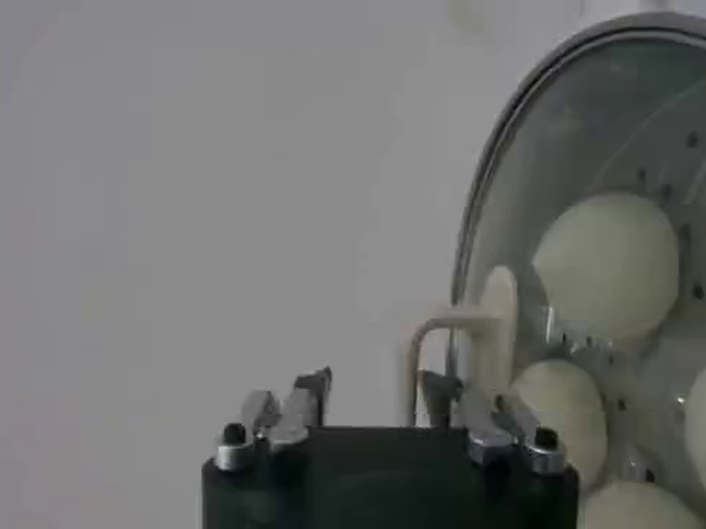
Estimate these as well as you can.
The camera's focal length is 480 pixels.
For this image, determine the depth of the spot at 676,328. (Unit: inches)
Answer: 8.8
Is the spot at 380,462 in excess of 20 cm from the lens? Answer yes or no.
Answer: no
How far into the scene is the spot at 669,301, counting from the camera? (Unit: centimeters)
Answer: 22.5
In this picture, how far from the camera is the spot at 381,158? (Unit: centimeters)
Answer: 52.4
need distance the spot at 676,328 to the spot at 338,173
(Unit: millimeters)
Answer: 366
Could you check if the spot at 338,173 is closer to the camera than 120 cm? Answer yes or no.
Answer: yes
